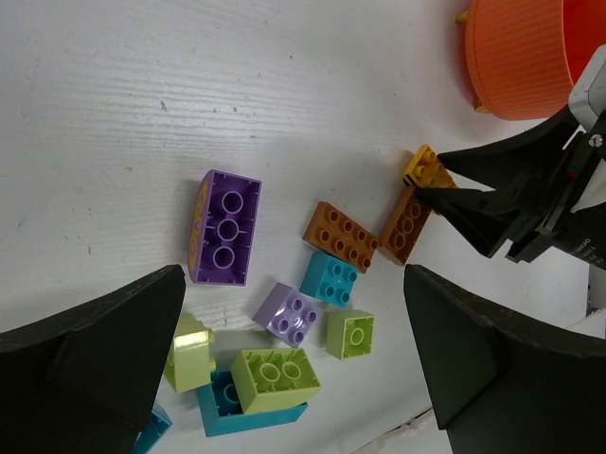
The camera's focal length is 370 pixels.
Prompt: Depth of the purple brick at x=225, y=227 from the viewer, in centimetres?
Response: 21.8 centimetres

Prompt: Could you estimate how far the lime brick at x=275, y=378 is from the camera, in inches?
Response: 8.8 inches

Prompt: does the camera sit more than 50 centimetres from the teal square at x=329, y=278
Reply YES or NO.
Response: NO

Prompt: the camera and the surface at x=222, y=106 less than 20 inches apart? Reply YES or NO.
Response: YES

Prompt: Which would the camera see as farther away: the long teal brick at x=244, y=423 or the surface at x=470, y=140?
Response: The surface at x=470, y=140

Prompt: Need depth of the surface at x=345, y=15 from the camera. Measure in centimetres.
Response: 27.5 centimetres

